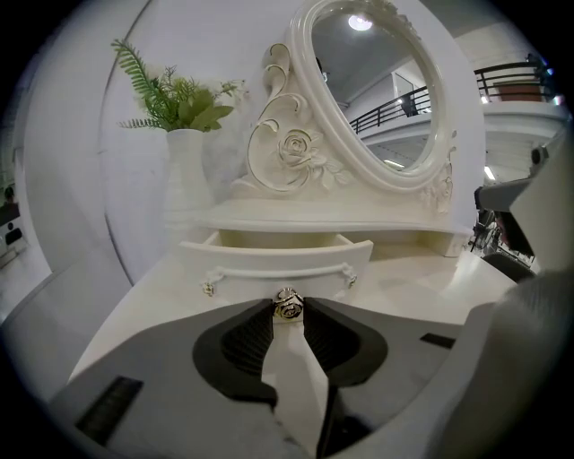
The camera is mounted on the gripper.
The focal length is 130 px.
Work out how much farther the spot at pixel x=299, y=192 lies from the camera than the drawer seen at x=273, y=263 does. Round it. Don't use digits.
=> Sixteen centimetres.
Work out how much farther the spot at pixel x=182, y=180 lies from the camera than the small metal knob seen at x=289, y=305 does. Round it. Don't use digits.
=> Six centimetres.
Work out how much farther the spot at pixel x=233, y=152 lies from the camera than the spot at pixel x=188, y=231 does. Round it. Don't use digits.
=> Eight centimetres.
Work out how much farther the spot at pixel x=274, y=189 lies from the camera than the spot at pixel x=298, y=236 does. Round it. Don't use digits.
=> Nine centimetres.
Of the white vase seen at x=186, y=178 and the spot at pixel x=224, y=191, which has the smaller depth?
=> The white vase seen at x=186, y=178.
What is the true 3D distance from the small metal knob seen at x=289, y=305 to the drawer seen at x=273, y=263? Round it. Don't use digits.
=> Four centimetres.
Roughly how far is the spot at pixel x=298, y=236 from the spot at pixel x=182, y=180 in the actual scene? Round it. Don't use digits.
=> Eighteen centimetres.
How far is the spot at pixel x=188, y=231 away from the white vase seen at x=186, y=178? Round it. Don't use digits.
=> Eight centimetres.
